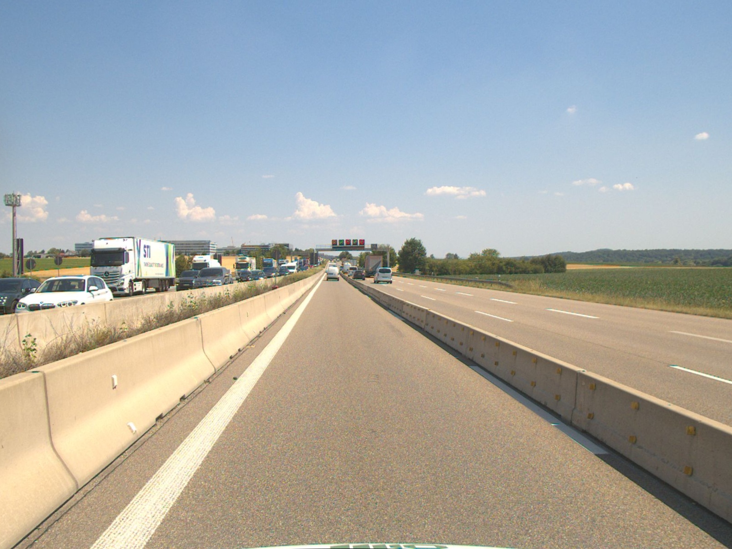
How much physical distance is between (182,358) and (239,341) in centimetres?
464

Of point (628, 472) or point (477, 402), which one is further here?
point (477, 402)

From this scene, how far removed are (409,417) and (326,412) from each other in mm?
897

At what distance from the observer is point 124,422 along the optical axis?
20.9ft

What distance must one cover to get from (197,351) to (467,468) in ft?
17.9

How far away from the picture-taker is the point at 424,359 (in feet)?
43.1

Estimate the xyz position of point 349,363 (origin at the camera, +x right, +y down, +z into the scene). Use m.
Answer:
(-0.28, 1.43, 12.40)

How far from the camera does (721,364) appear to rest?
43.1 ft

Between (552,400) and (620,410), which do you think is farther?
(552,400)

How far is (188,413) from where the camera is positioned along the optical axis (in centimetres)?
786

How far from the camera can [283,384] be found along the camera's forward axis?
10079 millimetres

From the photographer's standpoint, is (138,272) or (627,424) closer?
(627,424)

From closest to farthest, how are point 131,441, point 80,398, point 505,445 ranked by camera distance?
point 80,398
point 131,441
point 505,445

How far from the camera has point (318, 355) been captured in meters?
13.6

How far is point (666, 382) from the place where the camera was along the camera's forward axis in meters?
10.8

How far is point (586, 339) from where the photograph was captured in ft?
58.4

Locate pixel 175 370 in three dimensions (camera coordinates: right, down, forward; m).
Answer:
(-2.28, 1.10, 8.82)

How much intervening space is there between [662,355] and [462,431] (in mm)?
8615

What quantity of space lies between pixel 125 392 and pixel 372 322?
15.9 m

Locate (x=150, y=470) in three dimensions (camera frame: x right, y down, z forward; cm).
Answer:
(-169, 146, 575)

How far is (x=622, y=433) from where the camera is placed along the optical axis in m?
6.61

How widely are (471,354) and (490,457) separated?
23.4 ft

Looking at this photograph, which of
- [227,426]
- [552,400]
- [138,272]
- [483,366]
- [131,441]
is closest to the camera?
[131,441]
